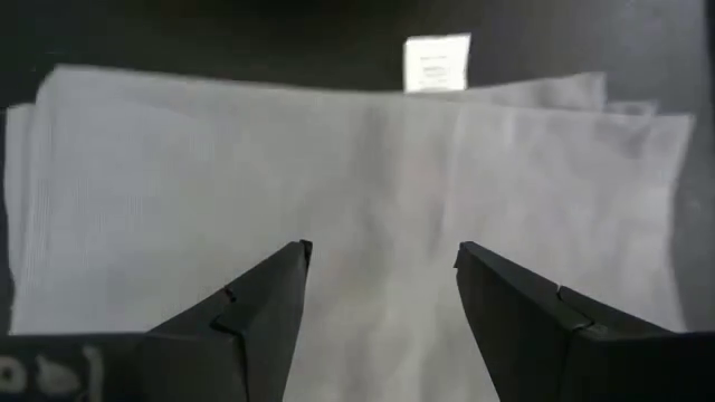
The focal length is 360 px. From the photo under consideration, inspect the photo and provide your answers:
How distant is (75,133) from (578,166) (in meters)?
0.201

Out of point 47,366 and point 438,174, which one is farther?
point 438,174

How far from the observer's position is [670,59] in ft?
0.542

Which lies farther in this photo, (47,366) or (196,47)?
(196,47)

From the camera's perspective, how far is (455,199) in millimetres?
143

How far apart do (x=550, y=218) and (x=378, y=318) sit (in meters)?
0.083

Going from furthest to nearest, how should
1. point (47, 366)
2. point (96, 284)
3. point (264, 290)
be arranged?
1. point (96, 284)
2. point (264, 290)
3. point (47, 366)

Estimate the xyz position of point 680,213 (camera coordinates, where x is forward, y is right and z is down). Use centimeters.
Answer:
(16.6, 15.1, 0.7)

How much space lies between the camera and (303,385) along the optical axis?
138 millimetres

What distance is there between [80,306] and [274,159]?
8.7 centimetres

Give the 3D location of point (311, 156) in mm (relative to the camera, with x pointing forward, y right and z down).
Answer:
(139, -17, -16)

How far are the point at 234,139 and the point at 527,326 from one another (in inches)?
4.55

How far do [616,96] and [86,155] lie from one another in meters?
0.220

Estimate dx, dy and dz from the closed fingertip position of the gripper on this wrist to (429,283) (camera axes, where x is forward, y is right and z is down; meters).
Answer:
(0.034, 0.019, 0.014)

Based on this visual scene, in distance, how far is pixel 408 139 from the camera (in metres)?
0.142

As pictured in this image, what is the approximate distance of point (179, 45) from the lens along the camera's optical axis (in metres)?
0.140

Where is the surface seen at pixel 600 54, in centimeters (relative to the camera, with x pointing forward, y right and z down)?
(16.1, 11.0, -6.6)

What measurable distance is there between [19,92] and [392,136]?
0.143 metres

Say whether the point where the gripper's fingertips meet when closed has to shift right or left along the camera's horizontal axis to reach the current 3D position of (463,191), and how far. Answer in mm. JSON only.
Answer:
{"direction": "right", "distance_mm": 32}

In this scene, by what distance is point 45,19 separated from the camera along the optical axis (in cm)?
13.8

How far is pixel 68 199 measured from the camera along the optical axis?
0.131 m

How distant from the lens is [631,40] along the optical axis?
164 millimetres

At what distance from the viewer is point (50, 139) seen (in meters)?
0.133

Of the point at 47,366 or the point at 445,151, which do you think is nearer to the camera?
the point at 47,366

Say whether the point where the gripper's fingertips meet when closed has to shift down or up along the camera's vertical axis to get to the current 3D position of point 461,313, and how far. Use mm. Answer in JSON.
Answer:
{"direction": "down", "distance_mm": 27}

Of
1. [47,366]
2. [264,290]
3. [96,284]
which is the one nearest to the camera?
[47,366]

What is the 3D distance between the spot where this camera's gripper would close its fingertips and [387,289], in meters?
0.037
